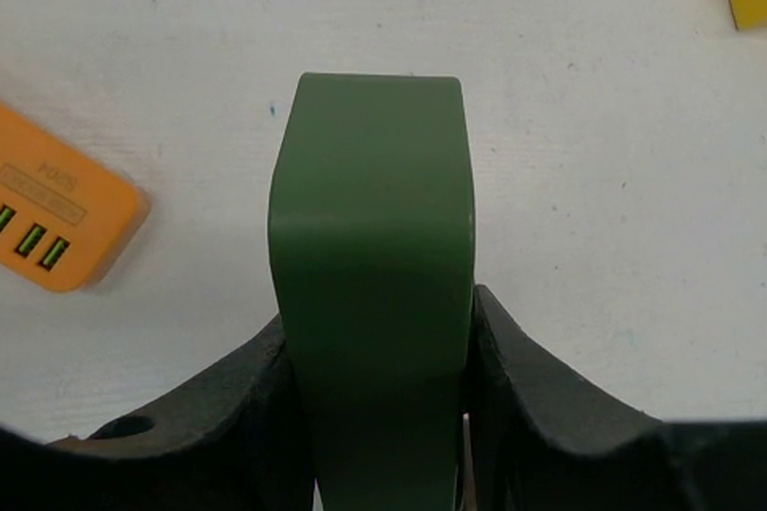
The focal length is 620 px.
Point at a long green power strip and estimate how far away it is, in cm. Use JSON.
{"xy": [373, 188], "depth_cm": 8.5}
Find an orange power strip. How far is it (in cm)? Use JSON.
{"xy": [2, 185], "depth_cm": 22.7}
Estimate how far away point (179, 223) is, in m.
0.271
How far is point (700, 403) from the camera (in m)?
0.341
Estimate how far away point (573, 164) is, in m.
0.329
